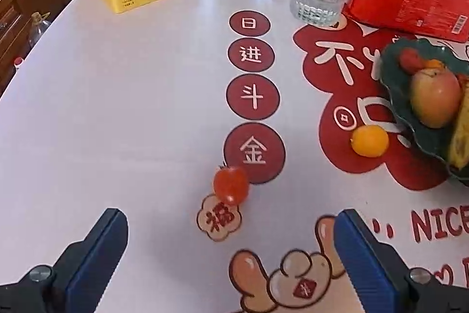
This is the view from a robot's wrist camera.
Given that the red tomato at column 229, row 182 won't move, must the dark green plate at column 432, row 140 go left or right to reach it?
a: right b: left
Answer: b
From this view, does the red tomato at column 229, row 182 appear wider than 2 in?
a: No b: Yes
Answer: a
